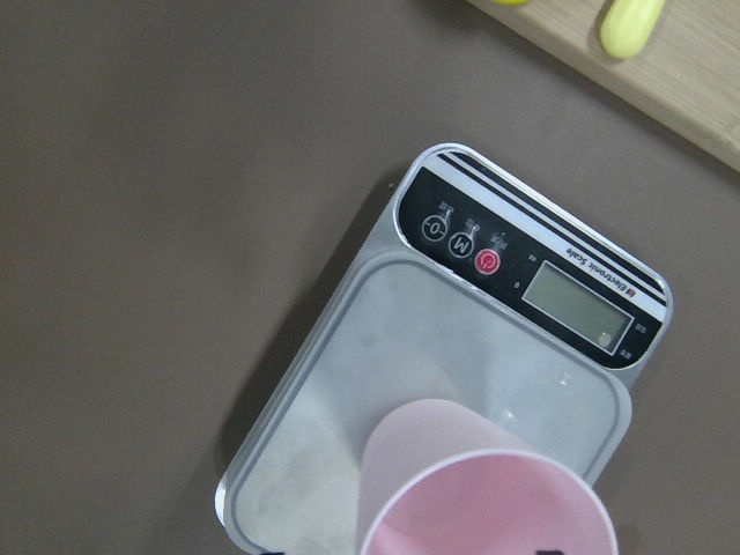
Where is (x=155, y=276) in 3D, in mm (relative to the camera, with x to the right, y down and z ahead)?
(-100, -2, 250)

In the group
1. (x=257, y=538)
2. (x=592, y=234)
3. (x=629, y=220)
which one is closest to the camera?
(x=257, y=538)

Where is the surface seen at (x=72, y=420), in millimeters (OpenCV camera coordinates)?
(-140, 65, 251)

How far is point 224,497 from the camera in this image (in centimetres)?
22.8

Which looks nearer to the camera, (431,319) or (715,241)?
(431,319)

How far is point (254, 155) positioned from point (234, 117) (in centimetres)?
1.9

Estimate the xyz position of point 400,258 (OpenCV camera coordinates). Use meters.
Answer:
(0.013, -0.009, 0.227)

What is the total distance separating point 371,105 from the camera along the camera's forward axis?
0.255 metres

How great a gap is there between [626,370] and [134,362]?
0.768 feet

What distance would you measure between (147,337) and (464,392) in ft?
0.486

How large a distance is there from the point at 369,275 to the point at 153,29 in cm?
14.8

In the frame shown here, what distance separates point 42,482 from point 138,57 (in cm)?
20.2

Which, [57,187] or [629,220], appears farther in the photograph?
[629,220]

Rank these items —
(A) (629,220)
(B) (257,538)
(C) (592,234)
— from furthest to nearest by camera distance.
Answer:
(A) (629,220), (C) (592,234), (B) (257,538)

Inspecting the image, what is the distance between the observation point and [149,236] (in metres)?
0.248

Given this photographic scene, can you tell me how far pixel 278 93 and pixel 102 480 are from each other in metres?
0.201

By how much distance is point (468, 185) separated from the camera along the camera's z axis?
0.243 m

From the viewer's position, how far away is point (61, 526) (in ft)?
0.837

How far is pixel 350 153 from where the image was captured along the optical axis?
255mm

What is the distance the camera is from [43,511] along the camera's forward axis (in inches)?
9.98

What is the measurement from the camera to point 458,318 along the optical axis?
232mm

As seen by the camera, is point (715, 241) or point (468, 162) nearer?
point (468, 162)

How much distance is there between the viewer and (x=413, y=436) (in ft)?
0.629
